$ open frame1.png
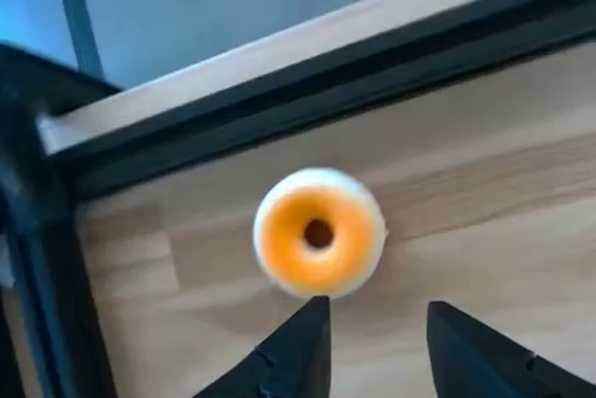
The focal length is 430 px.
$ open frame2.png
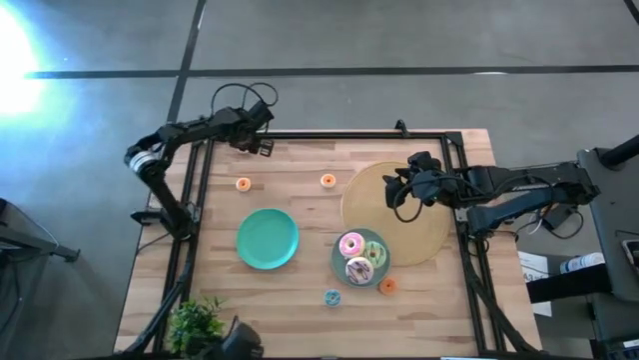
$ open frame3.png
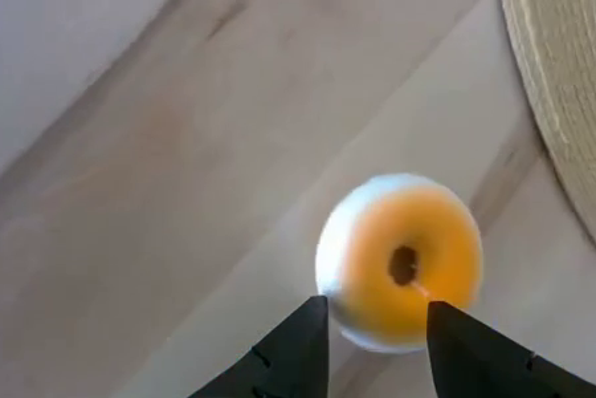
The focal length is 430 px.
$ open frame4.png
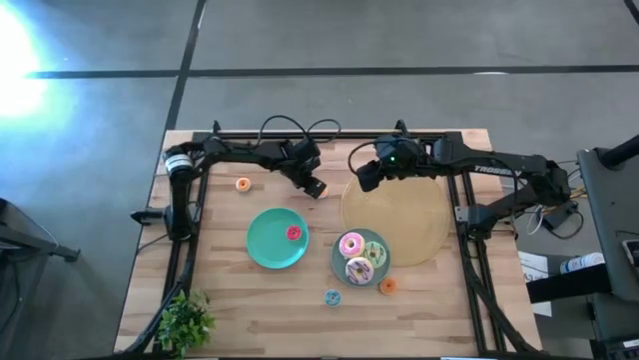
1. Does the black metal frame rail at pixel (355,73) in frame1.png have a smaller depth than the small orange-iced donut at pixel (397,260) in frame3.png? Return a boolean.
False
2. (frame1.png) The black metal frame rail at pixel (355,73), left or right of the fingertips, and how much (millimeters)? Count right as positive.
-6
